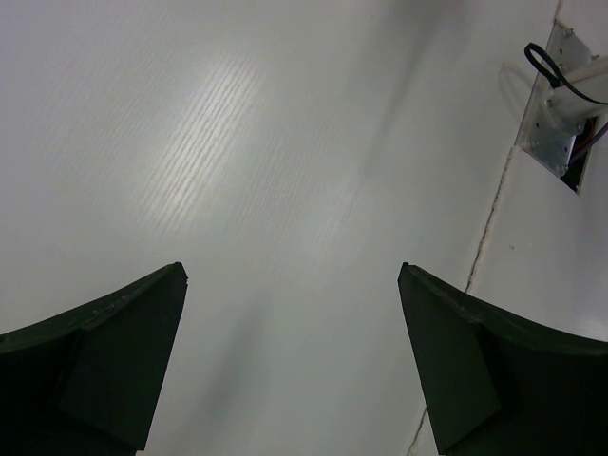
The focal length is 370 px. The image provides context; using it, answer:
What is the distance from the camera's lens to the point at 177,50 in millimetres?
314

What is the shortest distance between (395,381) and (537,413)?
343 millimetres

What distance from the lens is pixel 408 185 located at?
0.398 meters

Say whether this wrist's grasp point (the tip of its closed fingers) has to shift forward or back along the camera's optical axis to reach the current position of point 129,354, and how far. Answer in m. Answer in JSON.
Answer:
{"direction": "back", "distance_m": 0.044}

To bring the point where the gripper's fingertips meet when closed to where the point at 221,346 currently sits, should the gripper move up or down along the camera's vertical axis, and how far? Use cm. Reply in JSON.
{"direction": "down", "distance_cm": 8.2}

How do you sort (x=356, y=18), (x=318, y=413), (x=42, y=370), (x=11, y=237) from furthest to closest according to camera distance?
(x=356, y=18)
(x=318, y=413)
(x=11, y=237)
(x=42, y=370)

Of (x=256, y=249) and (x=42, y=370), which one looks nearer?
(x=42, y=370)

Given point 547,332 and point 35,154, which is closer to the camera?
point 547,332

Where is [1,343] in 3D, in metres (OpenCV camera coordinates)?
(-0.064, 0.024, 0.077)

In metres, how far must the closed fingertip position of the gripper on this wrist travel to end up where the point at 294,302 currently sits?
0.199

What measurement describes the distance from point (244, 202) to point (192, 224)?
4.9 cm

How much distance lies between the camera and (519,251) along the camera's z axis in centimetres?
45.1

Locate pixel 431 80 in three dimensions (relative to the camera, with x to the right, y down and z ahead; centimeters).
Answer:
(14.1, -16.8, 41.9)

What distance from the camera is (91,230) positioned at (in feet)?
0.926

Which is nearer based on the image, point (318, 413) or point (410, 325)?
point (410, 325)

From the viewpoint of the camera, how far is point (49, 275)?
0.270 m

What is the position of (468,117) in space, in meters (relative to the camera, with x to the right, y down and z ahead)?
(0.191, -0.131, 0.438)

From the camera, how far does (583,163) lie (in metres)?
0.509

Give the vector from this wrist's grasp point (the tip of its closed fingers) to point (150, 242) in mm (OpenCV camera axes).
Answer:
(-119, -7, 148)

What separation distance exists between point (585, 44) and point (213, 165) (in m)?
0.558

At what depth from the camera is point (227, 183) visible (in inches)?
12.75

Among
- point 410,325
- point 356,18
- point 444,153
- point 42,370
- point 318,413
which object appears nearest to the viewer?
point 42,370

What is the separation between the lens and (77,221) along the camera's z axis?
279 millimetres

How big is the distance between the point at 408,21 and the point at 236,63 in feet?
0.691

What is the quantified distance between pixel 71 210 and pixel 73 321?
22.6cm

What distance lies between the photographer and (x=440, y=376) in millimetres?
107
